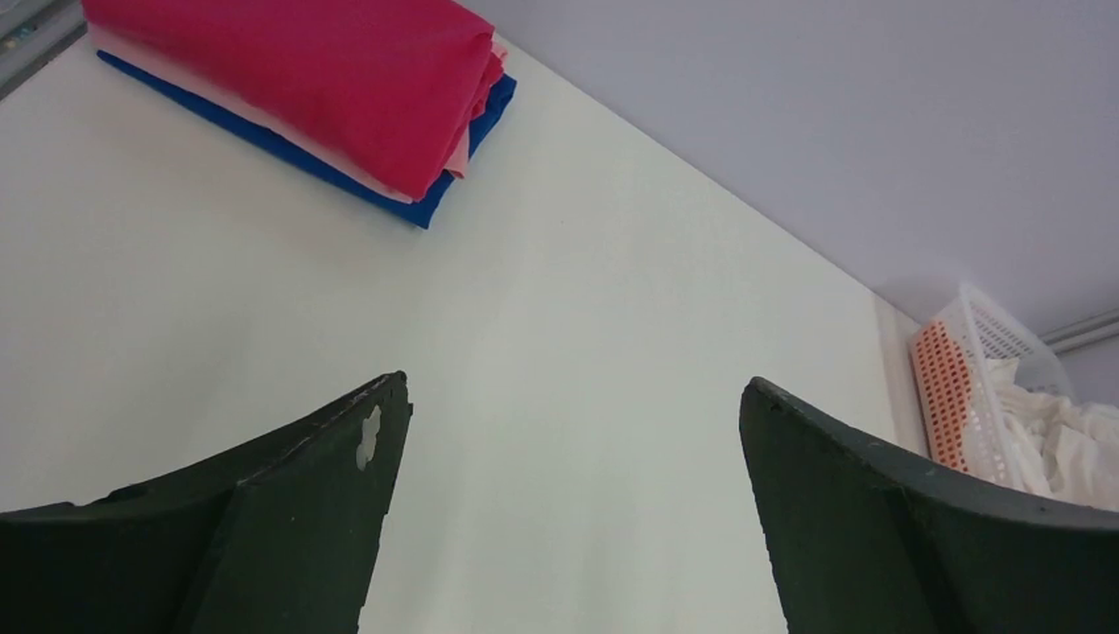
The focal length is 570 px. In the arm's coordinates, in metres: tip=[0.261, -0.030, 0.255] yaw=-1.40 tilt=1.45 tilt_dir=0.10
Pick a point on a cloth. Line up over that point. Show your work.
Cloth: pixel (289, 155)
Going straight down, the gripper lands at: (342, 543)
Offset right in the image ≈ -0.092 m
Offset up in the image ≈ 0.246 m
Image right, in the arm's axes = (cos(yaw), sin(yaw)) = (cos(-1.40), sin(-1.40)) = (0.170, -0.985)
Image up, in the arm's axes = (-sin(yaw), cos(yaw)) = (0.985, 0.170)
Move = offset right * image right + offset up * image up = -0.092 * (0.170, -0.985) + 0.246 * (0.985, 0.170) = (0.227, 0.132) m
Target = tip + move = (0.261, -0.030) + (0.227, 0.132) = (0.488, 0.102) m
Length of the move = sqrt(0.227^2 + 0.132^2) = 0.263 m
Lined up already (within 0.02 m)? 0.263 >= 0.02, so no
